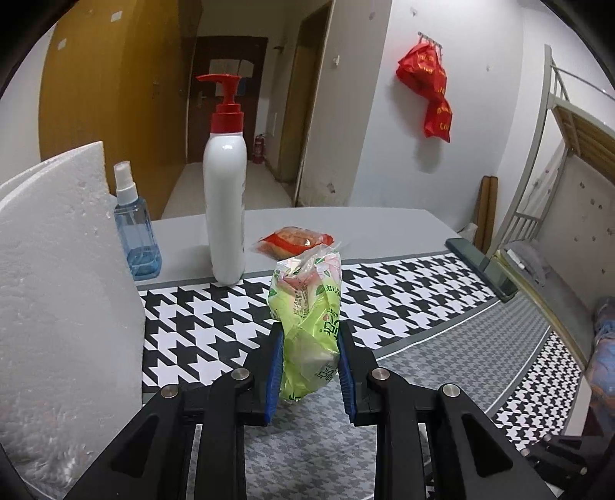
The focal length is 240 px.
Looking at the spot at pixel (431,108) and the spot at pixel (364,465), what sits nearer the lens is the spot at pixel (364,465).
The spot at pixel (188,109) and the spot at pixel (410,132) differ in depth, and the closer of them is the spot at pixel (410,132).
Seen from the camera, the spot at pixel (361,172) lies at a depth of 1.23m.
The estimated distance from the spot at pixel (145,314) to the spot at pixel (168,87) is 2.40m.
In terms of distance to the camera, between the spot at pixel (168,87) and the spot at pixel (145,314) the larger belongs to the spot at pixel (168,87).
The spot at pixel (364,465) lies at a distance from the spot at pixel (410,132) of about 1.50m.
